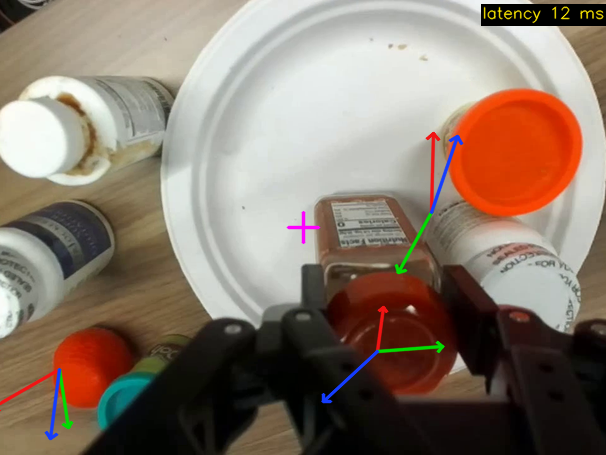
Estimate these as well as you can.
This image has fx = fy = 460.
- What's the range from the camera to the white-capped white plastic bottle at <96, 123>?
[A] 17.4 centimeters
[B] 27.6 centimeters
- A
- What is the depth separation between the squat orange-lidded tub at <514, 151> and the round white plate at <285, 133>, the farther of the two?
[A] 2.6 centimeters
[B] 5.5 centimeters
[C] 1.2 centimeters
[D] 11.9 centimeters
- B
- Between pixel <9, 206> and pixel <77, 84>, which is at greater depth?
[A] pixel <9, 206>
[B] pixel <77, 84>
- A
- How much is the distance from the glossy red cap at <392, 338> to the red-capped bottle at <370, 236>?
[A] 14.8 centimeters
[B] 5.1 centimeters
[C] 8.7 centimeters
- B
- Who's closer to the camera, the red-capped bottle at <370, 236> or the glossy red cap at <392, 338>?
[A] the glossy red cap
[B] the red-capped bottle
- A
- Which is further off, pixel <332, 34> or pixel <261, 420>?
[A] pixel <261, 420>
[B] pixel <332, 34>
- A
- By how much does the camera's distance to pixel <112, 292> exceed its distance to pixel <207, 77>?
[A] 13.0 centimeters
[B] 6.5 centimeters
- B
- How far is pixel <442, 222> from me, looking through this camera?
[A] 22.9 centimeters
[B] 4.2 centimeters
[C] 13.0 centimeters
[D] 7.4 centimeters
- A
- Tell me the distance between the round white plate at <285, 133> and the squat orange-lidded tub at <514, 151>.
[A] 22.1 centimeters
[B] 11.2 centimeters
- B
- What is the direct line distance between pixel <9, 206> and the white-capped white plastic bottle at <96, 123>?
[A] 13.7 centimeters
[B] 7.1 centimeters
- A
